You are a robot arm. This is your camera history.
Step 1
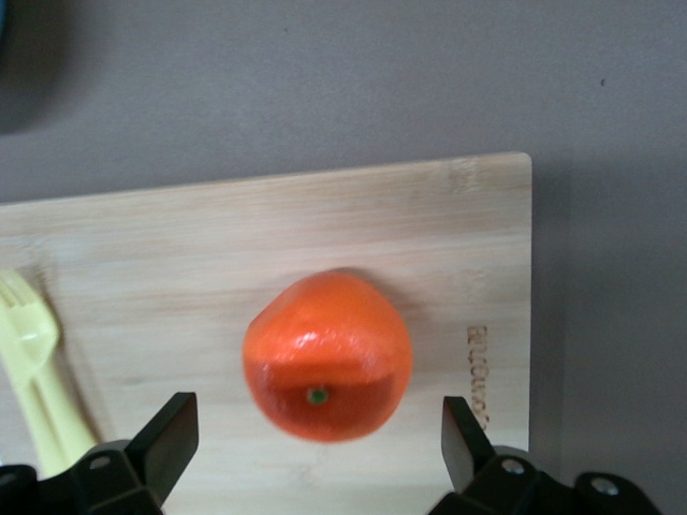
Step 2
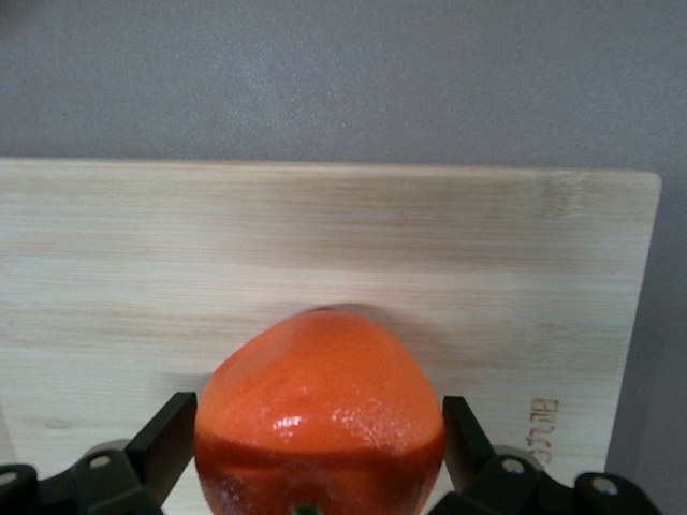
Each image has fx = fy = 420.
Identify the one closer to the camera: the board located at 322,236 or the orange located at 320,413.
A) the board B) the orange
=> B
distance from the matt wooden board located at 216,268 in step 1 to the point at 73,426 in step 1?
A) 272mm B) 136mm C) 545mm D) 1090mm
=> B
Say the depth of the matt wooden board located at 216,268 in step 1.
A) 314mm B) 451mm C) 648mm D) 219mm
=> D
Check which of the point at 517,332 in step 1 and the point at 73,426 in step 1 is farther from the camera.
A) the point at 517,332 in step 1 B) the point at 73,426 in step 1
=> B
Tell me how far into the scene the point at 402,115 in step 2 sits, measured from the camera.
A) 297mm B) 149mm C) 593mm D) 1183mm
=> B
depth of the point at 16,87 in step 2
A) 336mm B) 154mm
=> B
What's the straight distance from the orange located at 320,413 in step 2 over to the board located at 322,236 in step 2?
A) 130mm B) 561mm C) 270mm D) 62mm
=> D
